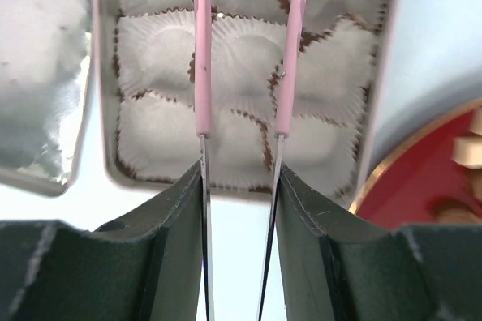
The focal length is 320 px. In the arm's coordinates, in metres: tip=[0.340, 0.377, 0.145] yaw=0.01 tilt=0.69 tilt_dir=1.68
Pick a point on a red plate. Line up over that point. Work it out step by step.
Red plate: at (419, 176)
Going straight down, the gripper lands at: (252, 128)
Offset right in the picture ≈ 0.137 m
Offset up in the picture ≈ -0.046 m
Picture right, in the arm's axes = (cos(yaw), sin(yaw)) = (cos(0.01), sin(0.01)) = (1.000, 0.010)
Picture up, in the arm's axes = (-sin(yaw), cos(yaw)) = (-0.010, 1.000)
Move = offset right × picture right + offset up × picture up = 0.137 × (1.000, 0.010) + (-0.046) × (-0.010, 1.000) = (0.137, -0.045) m
New position = tip + move = (0.340, 0.377) + (0.137, -0.045) = (0.477, 0.332) m
Length of the move = √(0.137² + (-0.045)²) = 0.144 m
Already lined up (within 0.02 m)? 0.144 ≥ 0.02, so no
